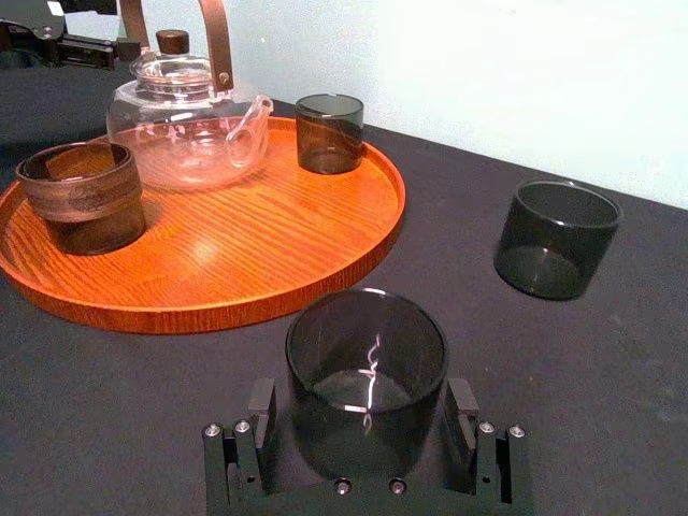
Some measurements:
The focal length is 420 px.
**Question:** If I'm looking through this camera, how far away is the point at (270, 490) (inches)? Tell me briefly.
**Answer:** The point at (270, 490) appears at a camera distance of 7 in.

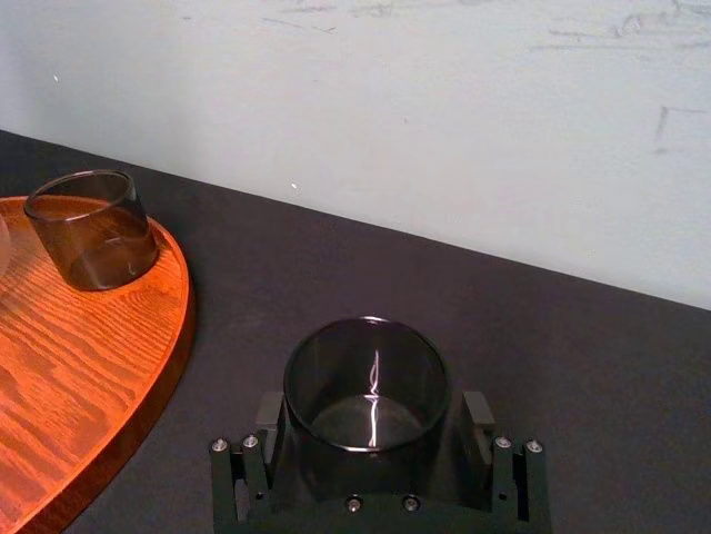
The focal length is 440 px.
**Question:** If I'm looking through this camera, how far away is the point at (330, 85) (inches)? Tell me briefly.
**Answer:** The point at (330, 85) appears at a camera distance of 13 in.

